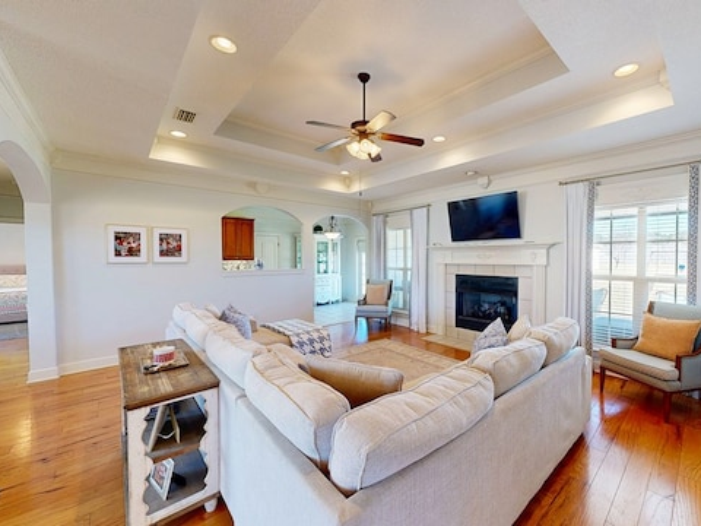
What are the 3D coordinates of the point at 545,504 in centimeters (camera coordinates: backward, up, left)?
(-172, -136, -111)

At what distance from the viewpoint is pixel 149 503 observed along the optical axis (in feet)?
6.15

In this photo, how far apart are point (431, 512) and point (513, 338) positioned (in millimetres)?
1382

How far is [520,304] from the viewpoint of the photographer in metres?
4.44

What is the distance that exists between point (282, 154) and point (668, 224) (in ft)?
15.2

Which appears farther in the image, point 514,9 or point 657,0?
point 514,9

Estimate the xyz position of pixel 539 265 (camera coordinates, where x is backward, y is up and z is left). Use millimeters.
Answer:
(-4147, -33, -2585)

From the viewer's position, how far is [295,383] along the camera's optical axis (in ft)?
4.50

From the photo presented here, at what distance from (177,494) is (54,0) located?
2.56m

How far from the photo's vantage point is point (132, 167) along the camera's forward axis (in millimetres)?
4748

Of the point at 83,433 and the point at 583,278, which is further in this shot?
the point at 583,278

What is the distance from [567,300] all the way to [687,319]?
1.18 m

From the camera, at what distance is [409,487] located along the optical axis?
3.48ft

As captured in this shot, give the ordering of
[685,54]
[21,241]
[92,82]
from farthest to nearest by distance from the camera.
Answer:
[21,241]
[92,82]
[685,54]

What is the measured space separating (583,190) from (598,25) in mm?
2262

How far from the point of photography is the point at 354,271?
1016cm

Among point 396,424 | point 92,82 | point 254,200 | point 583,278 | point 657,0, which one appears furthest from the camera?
point 254,200

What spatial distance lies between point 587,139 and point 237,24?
3228mm

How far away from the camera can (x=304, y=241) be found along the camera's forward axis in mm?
6236

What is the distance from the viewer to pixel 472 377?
1425 millimetres

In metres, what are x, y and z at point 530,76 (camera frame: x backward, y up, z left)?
(-2.64, 1.60, -1.56)

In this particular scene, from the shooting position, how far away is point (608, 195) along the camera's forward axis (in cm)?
341

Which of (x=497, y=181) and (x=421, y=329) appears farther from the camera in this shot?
(x=421, y=329)
